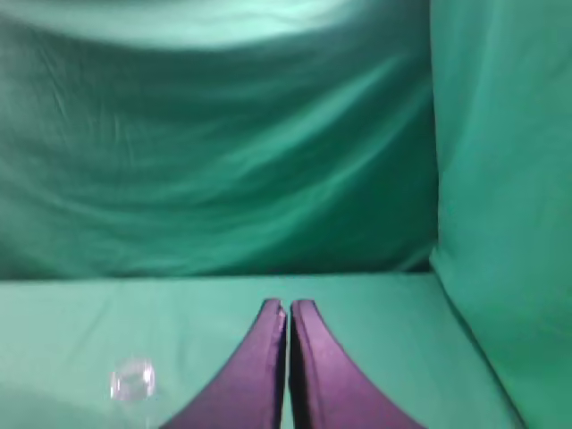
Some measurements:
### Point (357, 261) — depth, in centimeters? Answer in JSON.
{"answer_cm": 73.6}

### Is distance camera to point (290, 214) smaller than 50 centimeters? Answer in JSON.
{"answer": false}

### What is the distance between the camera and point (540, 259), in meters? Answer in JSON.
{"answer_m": 0.409}

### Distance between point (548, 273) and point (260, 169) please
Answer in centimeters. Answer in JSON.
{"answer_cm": 40.5}

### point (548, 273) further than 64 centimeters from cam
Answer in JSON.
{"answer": false}

